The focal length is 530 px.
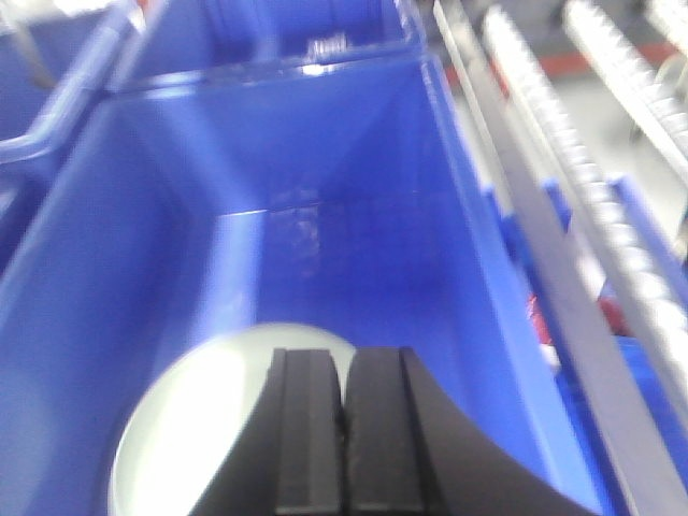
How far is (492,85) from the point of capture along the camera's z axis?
2.592 ft

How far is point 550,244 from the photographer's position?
20.88 inches

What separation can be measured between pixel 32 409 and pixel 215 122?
333 mm

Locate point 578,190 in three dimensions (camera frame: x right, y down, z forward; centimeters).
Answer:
(28.3, -6.0, 64.5)

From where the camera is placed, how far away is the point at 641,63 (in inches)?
31.79

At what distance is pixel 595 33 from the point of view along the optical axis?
37.34 inches

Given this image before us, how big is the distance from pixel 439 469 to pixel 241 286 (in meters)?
0.514

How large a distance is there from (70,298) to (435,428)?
0.404m

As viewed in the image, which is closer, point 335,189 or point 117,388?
point 117,388

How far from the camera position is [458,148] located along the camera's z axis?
1.375ft

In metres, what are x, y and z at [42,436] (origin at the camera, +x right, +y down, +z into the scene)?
(-0.203, 0.133, 0.361)

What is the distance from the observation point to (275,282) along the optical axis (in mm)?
572

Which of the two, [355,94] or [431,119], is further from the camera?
[355,94]

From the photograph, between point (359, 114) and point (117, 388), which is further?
point (359, 114)

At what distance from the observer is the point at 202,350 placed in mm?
457

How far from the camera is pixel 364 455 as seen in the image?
0.081 meters

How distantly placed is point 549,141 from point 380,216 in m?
0.284
